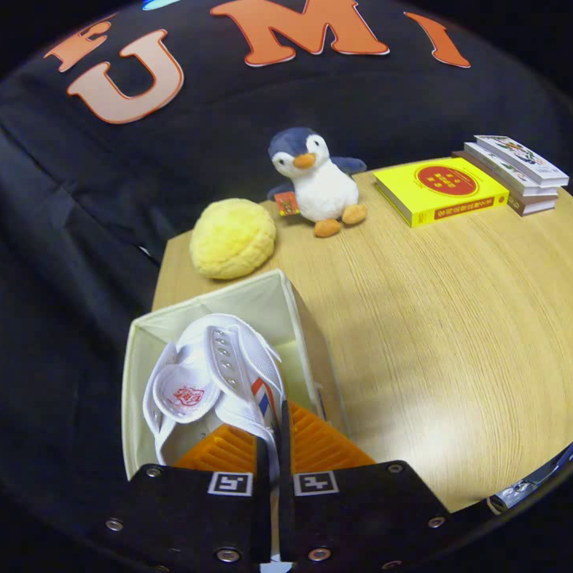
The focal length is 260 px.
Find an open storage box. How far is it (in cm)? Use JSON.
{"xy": [264, 305], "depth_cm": 27.4}
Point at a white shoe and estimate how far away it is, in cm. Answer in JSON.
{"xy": [216, 373], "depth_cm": 12.9}
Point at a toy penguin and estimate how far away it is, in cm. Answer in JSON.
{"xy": [318, 182], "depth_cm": 39.7}
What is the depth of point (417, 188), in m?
0.405
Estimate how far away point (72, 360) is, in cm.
58.8
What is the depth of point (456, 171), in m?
0.395
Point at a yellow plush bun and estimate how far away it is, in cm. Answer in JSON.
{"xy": [232, 238], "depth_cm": 40.5}
